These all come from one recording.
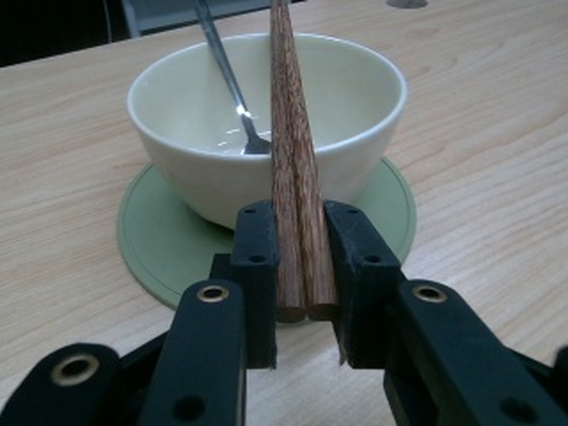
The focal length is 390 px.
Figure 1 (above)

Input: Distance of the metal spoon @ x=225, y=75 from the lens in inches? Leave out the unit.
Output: 8.1
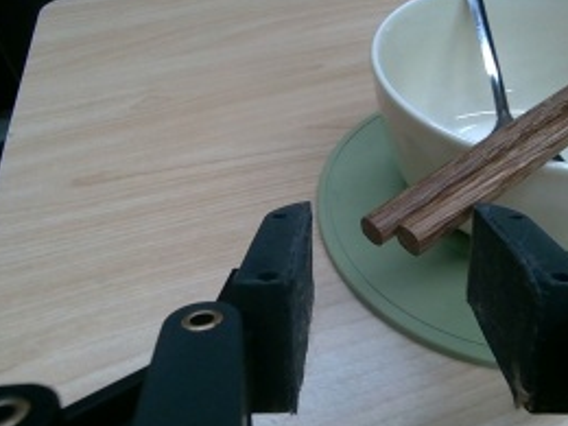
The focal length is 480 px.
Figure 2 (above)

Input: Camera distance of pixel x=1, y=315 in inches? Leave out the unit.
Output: 7.6
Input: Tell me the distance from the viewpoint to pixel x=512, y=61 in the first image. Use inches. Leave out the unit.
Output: 13.8
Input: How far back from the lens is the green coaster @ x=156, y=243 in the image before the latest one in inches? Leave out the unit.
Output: 7.5
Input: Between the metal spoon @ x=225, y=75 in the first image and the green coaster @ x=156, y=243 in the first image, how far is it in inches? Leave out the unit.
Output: 3.8
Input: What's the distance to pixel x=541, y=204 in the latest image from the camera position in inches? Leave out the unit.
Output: 4.9
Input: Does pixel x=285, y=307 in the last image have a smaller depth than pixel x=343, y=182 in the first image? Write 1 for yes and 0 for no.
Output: 1
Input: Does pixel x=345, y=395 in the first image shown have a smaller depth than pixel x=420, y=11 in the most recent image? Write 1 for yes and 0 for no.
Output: 1
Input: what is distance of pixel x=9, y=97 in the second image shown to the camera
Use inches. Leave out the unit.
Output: 53.7
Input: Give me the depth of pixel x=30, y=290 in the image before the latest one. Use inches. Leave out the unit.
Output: 6.8
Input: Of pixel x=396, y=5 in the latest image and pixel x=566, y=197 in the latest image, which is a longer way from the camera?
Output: pixel x=396, y=5 in the latest image
